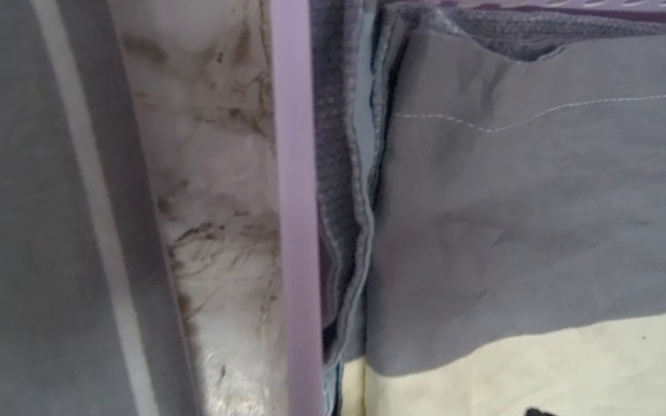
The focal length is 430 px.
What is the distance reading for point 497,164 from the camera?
0.449 feet

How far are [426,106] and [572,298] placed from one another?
7.6 cm

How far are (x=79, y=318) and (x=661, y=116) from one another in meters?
0.19

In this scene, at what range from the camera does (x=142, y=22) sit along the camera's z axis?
0.14 metres

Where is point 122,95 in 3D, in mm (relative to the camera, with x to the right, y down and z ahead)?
(-60, -30, 119)

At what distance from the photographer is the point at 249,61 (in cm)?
14.3

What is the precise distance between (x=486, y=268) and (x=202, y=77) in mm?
111

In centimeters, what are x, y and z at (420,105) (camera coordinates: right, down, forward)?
(2.7, -3.0, 13.5)

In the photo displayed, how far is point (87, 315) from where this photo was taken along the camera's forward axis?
12.5 cm

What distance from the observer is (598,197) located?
0.461 ft

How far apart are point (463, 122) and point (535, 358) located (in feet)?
0.26

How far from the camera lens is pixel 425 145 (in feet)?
0.45

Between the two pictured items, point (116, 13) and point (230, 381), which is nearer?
point (116, 13)

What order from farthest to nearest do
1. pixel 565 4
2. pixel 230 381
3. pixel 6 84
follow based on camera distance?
1. pixel 230 381
2. pixel 565 4
3. pixel 6 84

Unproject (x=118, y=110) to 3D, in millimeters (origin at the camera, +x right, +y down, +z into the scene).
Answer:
(-61, -26, 118)

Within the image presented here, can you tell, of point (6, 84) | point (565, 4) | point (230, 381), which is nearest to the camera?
point (6, 84)

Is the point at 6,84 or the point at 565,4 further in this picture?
the point at 565,4

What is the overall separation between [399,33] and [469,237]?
0.214 feet

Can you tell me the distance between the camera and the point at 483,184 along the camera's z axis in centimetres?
13.9

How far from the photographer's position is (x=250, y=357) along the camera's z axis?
0.522 ft

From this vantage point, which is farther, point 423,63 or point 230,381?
point 230,381

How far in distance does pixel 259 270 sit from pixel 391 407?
63 millimetres

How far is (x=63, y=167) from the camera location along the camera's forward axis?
0.11 metres
